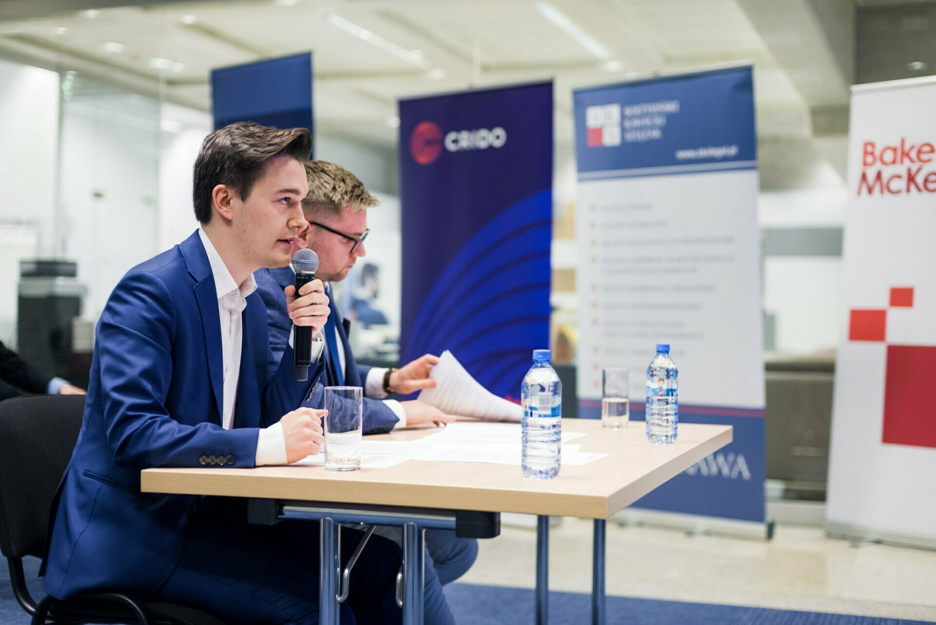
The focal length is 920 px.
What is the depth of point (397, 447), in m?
1.834
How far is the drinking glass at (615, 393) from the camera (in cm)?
233.0
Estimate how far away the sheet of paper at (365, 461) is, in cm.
163.2
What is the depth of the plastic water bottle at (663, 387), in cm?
206.2
